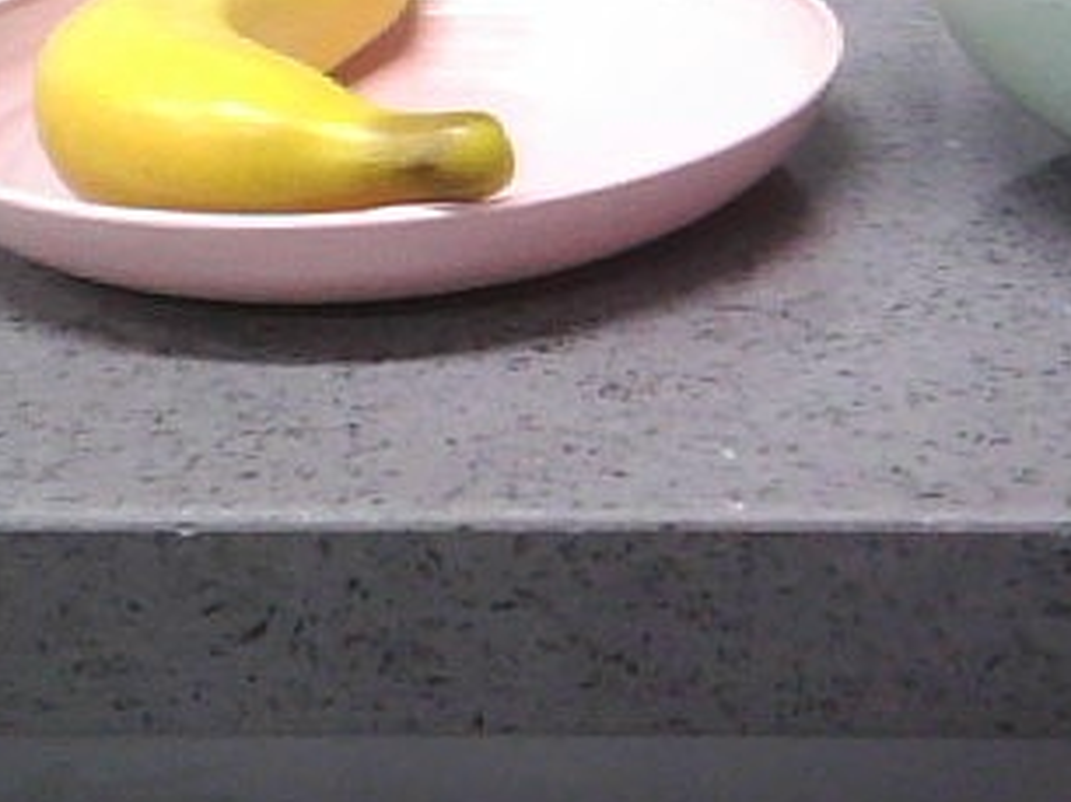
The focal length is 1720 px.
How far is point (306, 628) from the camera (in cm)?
25.9
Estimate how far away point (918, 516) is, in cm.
25.3
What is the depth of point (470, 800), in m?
0.29
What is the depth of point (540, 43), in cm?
44.6
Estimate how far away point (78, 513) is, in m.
0.25
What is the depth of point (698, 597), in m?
0.26
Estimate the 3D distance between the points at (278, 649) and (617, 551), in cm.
5.5
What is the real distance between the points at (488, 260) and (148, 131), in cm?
5.9
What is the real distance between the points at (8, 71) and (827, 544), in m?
0.24
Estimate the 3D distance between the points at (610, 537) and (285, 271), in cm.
7.5
